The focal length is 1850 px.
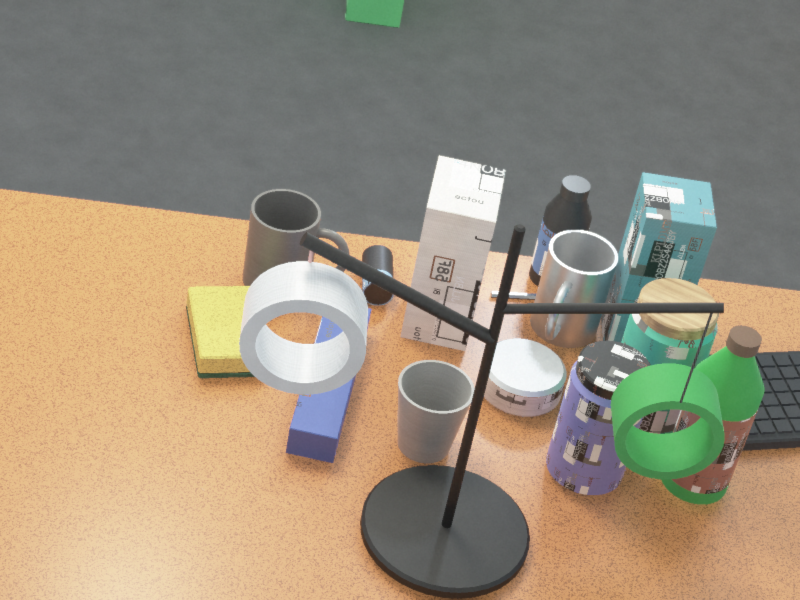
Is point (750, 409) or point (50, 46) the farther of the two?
point (50, 46)

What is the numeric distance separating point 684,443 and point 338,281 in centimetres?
37.2

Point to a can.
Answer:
(525, 378)

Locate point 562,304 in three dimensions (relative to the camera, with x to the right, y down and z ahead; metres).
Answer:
(0.133, 0.004, 1.507)

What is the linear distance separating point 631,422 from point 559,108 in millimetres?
2238

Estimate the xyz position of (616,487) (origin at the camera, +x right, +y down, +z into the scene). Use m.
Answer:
(0.207, 0.179, 1.761)

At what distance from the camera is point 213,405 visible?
1.771 m

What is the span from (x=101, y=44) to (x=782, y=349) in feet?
6.793

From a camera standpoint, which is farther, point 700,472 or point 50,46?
point 50,46

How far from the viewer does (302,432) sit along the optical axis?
1.716 meters

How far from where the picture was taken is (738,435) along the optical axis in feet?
5.626

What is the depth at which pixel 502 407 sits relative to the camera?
1.818m

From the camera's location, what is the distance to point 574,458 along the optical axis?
172.5 cm

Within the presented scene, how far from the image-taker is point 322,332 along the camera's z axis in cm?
182.4

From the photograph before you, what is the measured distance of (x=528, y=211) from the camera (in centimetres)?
348.1

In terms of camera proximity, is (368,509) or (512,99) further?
(512,99)

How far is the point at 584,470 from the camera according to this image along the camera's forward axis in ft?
5.670

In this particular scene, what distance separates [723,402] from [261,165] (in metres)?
1.894

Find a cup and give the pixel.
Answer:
(431, 408)
